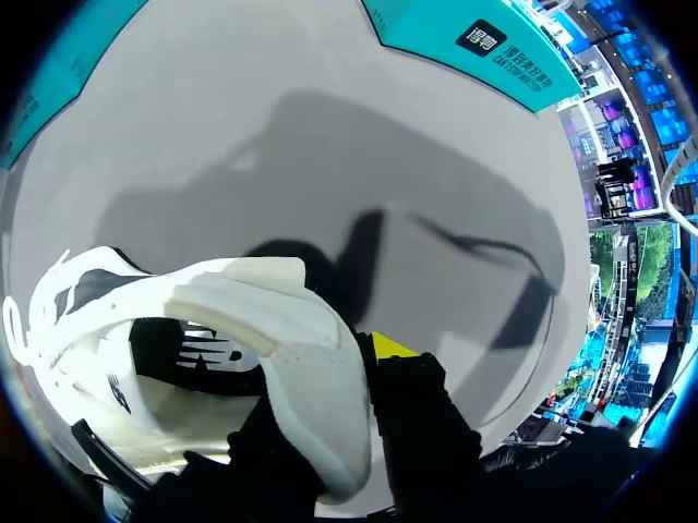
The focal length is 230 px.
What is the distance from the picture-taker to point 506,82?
23.0cm

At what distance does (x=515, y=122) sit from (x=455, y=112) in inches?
6.28

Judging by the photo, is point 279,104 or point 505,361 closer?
point 279,104

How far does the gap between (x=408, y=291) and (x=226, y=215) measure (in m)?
0.150

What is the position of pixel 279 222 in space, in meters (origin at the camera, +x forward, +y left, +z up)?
(0.153, 0.051, 0.019)

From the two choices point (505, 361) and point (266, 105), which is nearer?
point (266, 105)

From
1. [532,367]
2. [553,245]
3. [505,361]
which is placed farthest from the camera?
[553,245]

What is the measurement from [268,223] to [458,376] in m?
0.230

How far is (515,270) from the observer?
0.233 metres

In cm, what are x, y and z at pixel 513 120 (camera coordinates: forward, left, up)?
(26.2, -25.6, 21.1)

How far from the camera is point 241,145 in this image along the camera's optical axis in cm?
14.5

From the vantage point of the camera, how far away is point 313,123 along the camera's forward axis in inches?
6.41

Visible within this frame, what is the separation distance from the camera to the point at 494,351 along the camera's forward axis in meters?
0.218

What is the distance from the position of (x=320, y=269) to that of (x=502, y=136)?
297 millimetres

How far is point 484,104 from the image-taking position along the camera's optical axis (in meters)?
0.239

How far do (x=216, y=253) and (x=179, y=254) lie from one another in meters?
0.030

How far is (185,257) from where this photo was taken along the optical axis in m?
0.130

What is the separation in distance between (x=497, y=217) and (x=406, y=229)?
0.129 meters

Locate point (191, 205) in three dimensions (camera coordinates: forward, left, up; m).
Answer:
(0.132, 0.115, 0.032)

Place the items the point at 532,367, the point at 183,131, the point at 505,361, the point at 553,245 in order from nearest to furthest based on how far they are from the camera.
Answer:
the point at 183,131 → the point at 505,361 → the point at 532,367 → the point at 553,245

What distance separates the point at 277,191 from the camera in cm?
15.3

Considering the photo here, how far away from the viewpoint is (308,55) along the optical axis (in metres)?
0.163

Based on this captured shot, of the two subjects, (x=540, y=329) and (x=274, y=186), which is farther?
(x=540, y=329)
